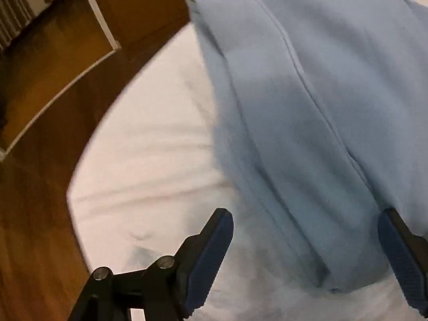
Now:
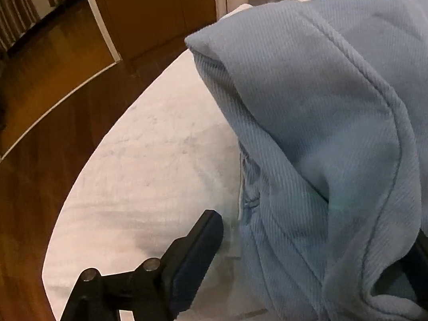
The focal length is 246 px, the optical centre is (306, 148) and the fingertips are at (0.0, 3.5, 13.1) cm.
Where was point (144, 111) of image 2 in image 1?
[144, 93]
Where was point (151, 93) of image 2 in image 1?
[149, 74]
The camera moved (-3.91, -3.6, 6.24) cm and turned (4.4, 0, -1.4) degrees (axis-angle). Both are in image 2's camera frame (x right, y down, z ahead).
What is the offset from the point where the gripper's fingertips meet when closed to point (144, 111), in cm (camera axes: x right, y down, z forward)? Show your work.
Same point in image 1: (144, 93)
Lens distortion: too large to triangulate
Depth ≈ 18.6 cm
Right of the camera ≈ -14.6 cm
Down from the camera ≈ -3.3 cm
Offset = (right, down, depth) - fingertips = (-14.6, -3.3, 18.6) - (0.0, 3.5, 13.1) = (-14.6, -6.8, 5.5) cm
Would closing now pinch that exact spot? no
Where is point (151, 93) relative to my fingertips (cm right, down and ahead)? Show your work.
Same point in image 1: (149, 74)
Lens distortion: too large to triangulate
Depth ≈ 19.4 cm
Right of the camera ≈ -14.5 cm
Down from the camera ≈ -5.2 cm
Offset = (right, down, depth) - fingertips = (-14.5, -5.2, 19.4) - (0.0, 3.5, 13.1) = (-14.5, -8.7, 6.3) cm
Would closing now pinch that exact spot? no
